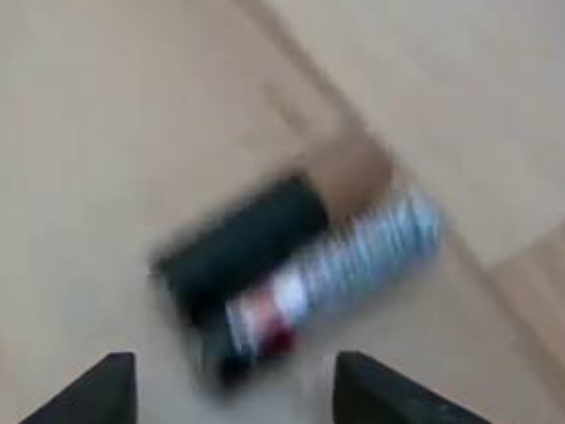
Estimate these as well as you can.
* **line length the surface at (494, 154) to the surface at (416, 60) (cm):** 2.6
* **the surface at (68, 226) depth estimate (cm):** 12.4
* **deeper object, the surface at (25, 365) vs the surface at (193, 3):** surface at (193, 3)
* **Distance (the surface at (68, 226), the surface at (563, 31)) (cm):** 11.5
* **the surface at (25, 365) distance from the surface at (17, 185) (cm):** 3.7
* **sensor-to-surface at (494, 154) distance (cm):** 14.3
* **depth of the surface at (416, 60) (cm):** 15.1
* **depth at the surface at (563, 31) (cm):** 15.9
